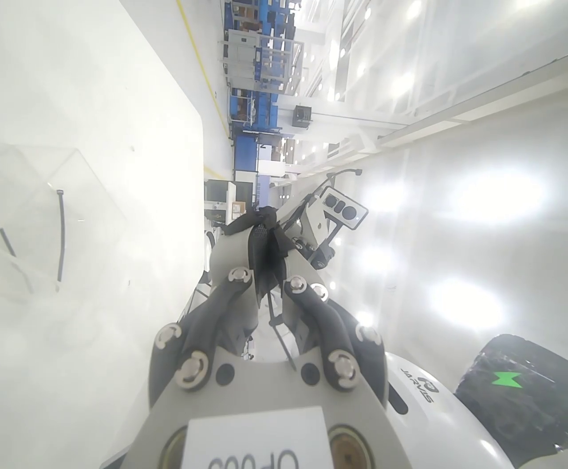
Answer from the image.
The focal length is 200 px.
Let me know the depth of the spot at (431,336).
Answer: 3.68 m
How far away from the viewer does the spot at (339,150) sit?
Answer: 5.77 m
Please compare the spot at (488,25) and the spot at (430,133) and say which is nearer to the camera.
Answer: the spot at (488,25)
